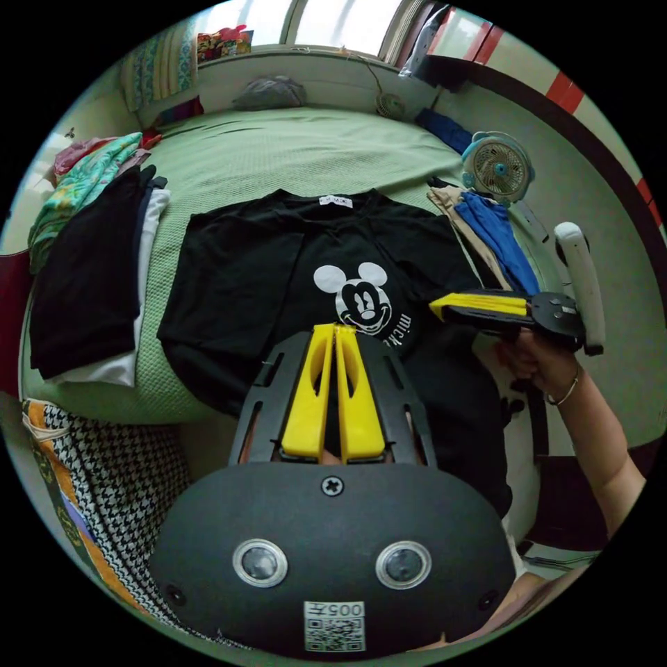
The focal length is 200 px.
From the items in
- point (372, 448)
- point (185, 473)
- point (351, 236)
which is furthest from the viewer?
point (185, 473)

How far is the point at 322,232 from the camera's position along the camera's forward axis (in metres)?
0.309

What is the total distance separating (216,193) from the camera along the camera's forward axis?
0.296 meters

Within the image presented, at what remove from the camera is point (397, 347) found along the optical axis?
0.288 metres

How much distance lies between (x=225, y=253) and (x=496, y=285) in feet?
1.731

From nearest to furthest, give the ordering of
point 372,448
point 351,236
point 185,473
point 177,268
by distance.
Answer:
point 372,448, point 177,268, point 351,236, point 185,473

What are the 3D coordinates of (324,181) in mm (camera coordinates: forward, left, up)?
(367, 27, 360)

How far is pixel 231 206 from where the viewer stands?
0.287 m

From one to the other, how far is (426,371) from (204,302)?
33.5 centimetres

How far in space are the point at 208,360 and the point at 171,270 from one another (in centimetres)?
17.5

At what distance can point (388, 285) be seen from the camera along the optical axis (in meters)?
0.297

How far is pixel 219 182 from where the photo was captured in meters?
0.308

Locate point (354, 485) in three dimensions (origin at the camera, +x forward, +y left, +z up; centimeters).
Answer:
(4.7, -0.6, -4.3)

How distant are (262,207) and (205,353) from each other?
0.890 feet

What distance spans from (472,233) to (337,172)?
36.2cm

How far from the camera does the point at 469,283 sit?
0.326 meters

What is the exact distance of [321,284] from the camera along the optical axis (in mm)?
280

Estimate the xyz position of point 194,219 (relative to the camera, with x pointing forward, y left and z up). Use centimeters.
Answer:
(25.1, 24.8, 20.6)

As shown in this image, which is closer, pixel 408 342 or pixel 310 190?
pixel 408 342

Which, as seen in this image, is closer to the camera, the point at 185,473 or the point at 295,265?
the point at 295,265

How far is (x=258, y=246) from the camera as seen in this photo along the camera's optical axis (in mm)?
279

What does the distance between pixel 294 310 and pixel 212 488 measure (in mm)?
241
